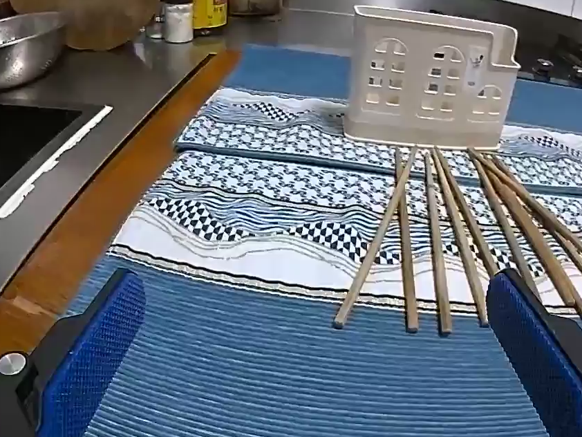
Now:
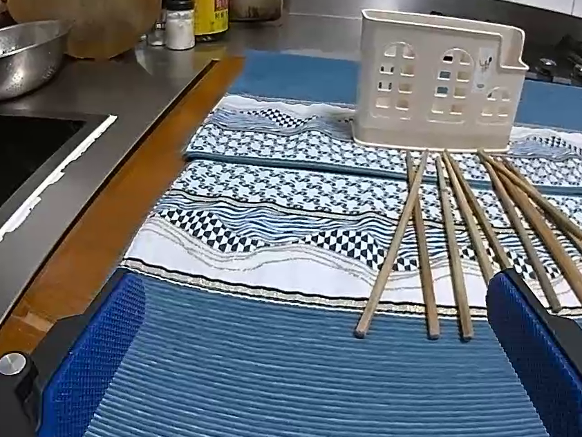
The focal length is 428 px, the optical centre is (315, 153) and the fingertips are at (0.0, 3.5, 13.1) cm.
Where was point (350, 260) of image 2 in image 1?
[332, 252]
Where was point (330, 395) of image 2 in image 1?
[307, 383]
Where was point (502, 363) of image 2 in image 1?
[483, 359]
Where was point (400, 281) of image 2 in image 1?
[381, 274]
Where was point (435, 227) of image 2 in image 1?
[420, 222]
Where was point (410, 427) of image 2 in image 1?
[387, 418]
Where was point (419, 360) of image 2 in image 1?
[397, 352]
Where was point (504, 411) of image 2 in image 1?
[481, 406]
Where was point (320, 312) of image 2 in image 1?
[300, 301]
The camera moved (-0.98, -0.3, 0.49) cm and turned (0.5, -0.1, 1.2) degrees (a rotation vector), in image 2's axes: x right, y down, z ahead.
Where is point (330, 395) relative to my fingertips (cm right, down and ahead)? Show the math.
Same point in image 1: (307, 383)
Lens distortion: too large to triangulate
Estimated depth ≈ 21.7 cm
Right of the camera ≈ 0.8 cm
Down from the camera ≈ 13.9 cm
From the fingertips = (right, down, depth) − fingertips = (0.8, 13.9, 21.7) − (0.0, 3.5, 13.1) = (0.8, 10.4, 8.6) cm
Between the fingers? no
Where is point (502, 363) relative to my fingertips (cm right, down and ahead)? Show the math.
Same point in image 1: (483, 359)
Lens distortion: too large to triangulate
Estimated depth ≈ 23.5 cm
Right of the camera ≈ 12.2 cm
Down from the camera ≈ 13.7 cm
From the fingertips = (right, down, depth) − fingertips = (12.2, 13.7, 23.5) − (0.0, 3.5, 13.1) = (12.2, 10.2, 10.4) cm
Between the fingers? no
